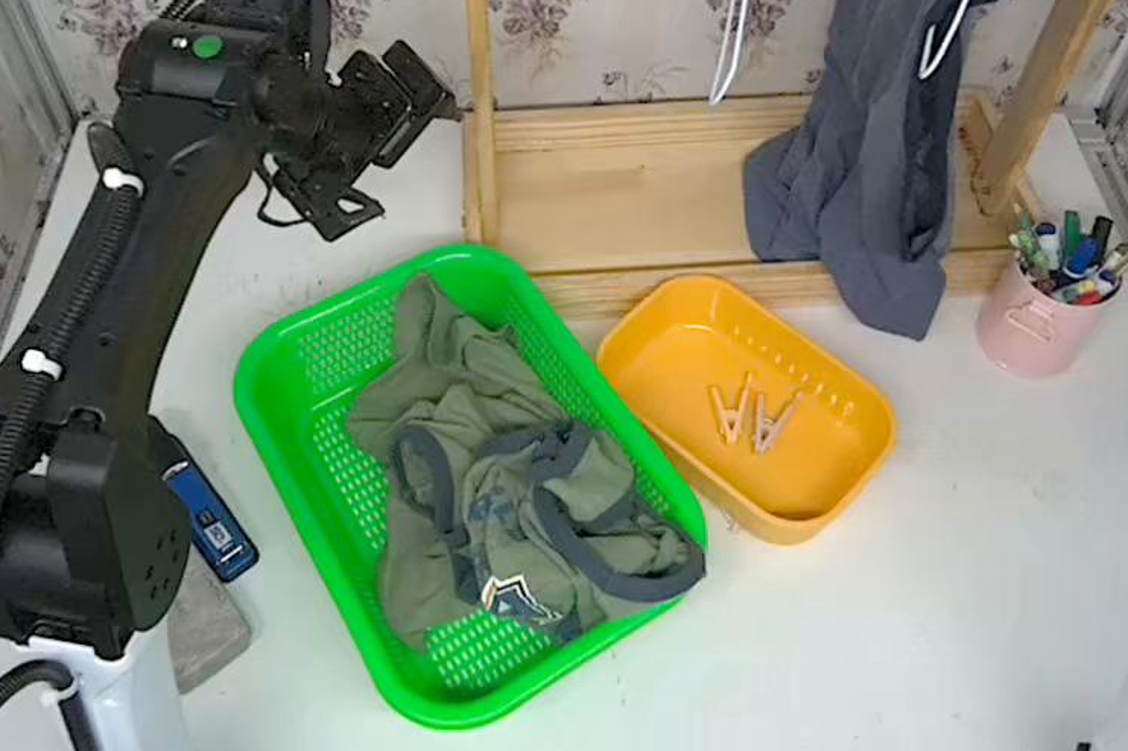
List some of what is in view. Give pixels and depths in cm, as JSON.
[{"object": "green graphic tank top", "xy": [497, 503], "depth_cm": 83.5}, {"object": "yellow plastic tray", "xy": [753, 417], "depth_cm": 97.9}, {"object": "green perforated plastic basket", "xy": [300, 388], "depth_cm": 98.1}]
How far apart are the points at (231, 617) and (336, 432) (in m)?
0.182
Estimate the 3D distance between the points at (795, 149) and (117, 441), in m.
0.820
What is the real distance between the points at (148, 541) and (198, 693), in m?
0.403
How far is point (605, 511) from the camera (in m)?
0.819
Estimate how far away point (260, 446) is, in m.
0.867
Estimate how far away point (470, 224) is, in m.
1.085
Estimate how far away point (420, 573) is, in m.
0.883
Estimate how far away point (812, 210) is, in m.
1.062
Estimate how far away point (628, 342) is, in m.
0.991
